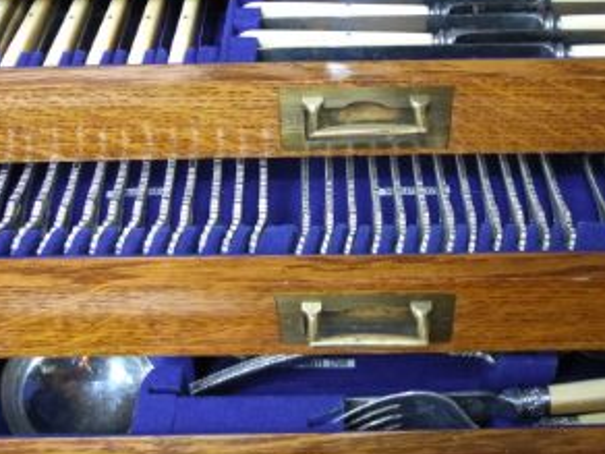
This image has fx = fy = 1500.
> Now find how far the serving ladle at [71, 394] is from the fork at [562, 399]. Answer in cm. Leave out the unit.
27.3
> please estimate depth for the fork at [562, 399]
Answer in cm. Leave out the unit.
79.0
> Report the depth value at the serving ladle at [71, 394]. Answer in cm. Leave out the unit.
84.0
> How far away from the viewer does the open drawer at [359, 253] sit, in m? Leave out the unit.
0.738
